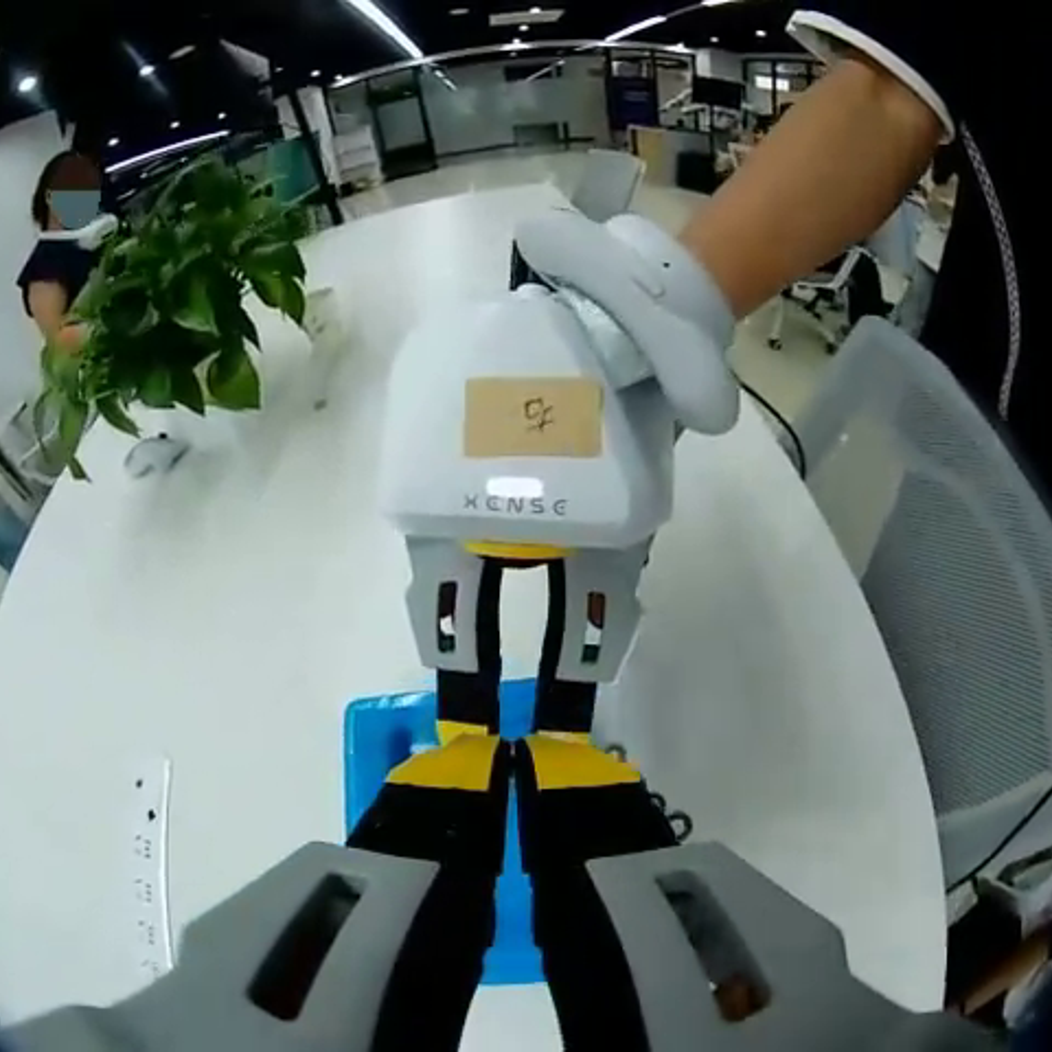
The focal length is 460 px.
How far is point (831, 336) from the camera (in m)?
1.680
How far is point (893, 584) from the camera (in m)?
0.292
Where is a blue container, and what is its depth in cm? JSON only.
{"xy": [391, 728], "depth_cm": 27.1}
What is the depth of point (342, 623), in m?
0.337
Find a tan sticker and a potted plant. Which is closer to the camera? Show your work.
Tan sticker: pixel (516, 415), depth ≈ 8.4 cm
Potted plant: pixel (161, 307), depth ≈ 30.0 cm
Compare the depths: 8.4 < 30.0
Answer: tan sticker
